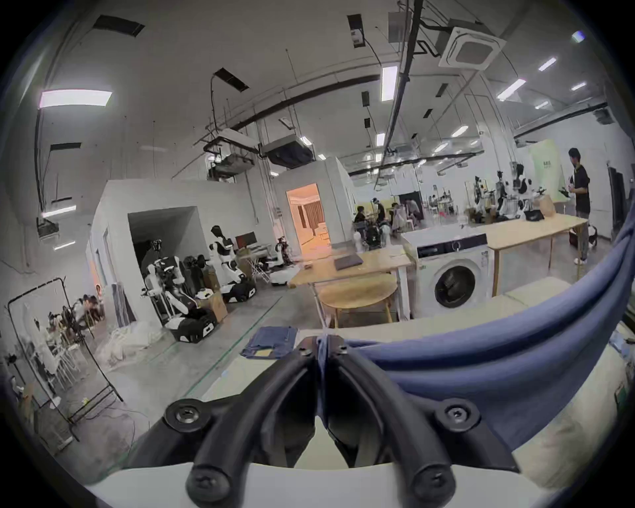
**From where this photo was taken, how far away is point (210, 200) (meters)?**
4.462 meters from the camera.

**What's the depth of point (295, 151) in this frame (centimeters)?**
The depth is 475.4 centimeters.

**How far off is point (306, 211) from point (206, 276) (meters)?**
Around 4.044 meters, point to point.

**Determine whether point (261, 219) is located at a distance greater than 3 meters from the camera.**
Yes

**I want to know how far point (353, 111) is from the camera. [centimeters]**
Roughly 597.0 centimeters from the viewpoint.

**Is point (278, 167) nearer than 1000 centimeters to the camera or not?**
Yes

